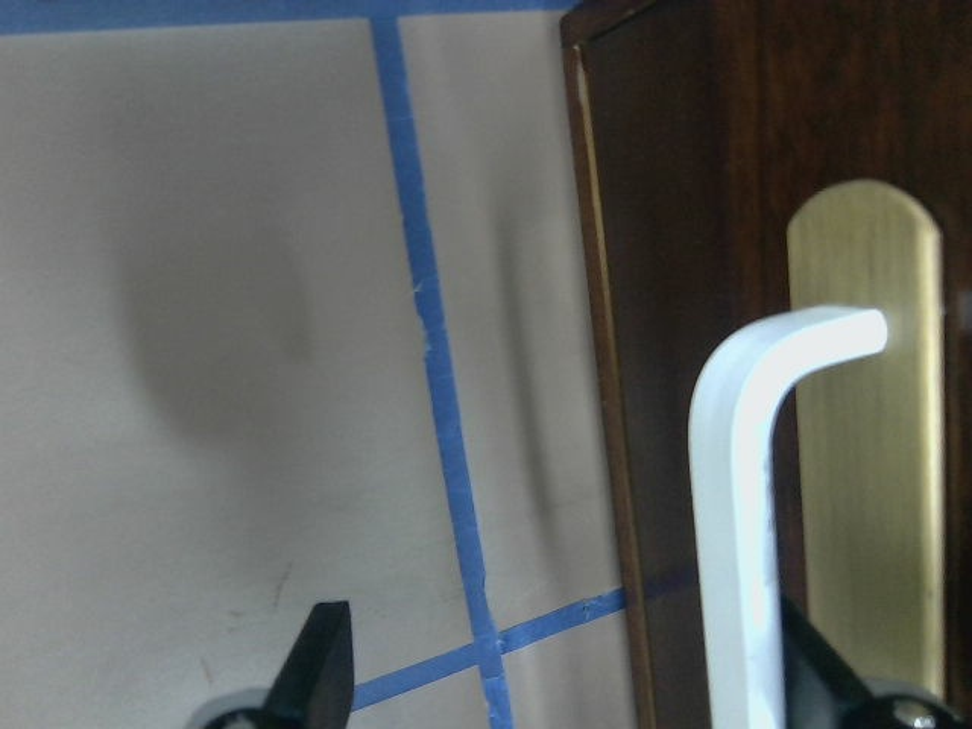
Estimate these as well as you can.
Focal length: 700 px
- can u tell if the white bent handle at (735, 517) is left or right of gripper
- Hmm, right.
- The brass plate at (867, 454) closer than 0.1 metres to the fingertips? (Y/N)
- Y
